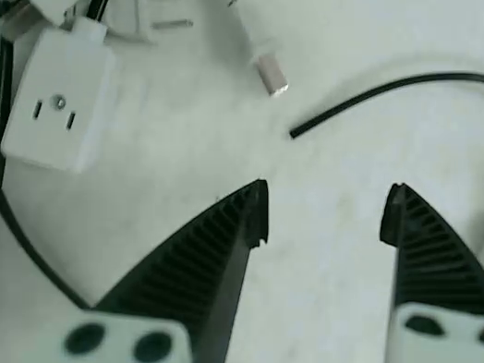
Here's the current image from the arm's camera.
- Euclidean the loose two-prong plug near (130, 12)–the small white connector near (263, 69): 0.060 m
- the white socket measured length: 0.059 m
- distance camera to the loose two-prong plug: 0.175 m
